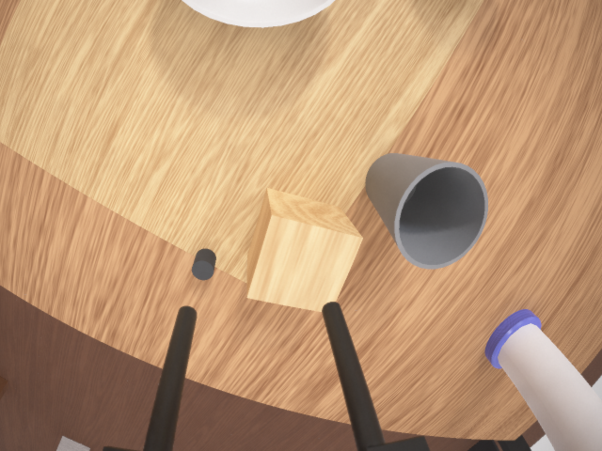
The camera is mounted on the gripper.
<question>Determine whether the gripper is lined up with the block to a tolerance of 2 inches.</question>
<answer>Yes</answer>
<question>sideways + vertical offset from gripper axis to the cup
Roughly is fine.</question>
<answer>Right: 5 inches, up: 0 inches</answer>
<question>From the wrist cam's point of view, where is the point at (538, 106) relative to the gripper's aim, horizontally and vertically? Roughly is fine.</question>
<answer>Right: 11 inches, up: 4 inches</answer>
<question>does the gripper need to shift right to line up with the cap</question>
<answer>No</answer>
<question>up or down in the cam view to aim at the point at (419, 401)</question>
<answer>Down</answer>
